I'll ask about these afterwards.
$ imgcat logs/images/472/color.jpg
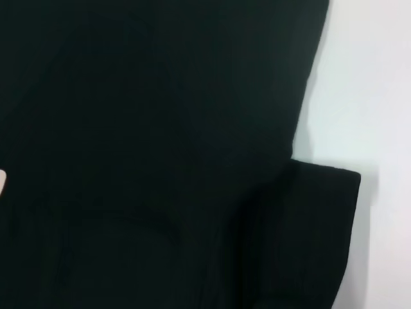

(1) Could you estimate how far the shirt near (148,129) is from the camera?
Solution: About 24.7 cm.
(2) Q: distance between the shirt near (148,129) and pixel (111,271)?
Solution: About 8.8 cm.
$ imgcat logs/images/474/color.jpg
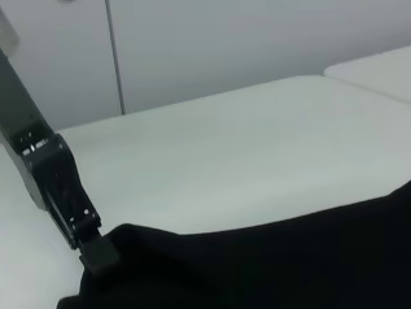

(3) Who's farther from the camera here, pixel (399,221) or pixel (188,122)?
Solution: Pixel (188,122).
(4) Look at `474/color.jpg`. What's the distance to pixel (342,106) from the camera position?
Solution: About 74.0 cm.
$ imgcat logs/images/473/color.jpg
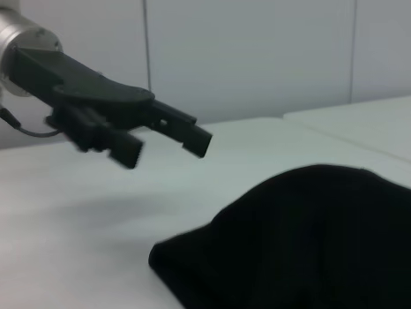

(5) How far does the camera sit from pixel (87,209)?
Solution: About 51.4 cm.
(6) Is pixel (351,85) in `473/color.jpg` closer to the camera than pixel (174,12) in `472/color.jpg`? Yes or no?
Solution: No.
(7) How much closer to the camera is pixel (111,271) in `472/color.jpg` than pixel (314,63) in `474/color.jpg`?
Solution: 69.7 cm.
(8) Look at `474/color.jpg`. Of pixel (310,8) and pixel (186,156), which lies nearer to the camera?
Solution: Pixel (186,156).
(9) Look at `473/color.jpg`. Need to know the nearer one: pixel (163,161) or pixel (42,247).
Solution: Pixel (42,247).
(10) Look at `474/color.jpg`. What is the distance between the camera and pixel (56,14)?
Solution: About 78.3 cm.
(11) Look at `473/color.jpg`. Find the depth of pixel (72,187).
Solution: About 57.5 cm.
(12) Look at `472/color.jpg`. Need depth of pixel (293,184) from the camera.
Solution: About 21.2 cm.
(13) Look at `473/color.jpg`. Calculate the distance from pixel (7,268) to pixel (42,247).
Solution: About 3.8 cm.
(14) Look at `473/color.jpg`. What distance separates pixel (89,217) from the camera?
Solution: About 49.8 cm.
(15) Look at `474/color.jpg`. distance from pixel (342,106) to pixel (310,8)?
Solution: About 18.9 cm.
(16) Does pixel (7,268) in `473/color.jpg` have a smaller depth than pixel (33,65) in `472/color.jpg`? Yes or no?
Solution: No.
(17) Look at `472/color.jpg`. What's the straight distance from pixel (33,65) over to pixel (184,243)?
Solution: About 17.9 cm.
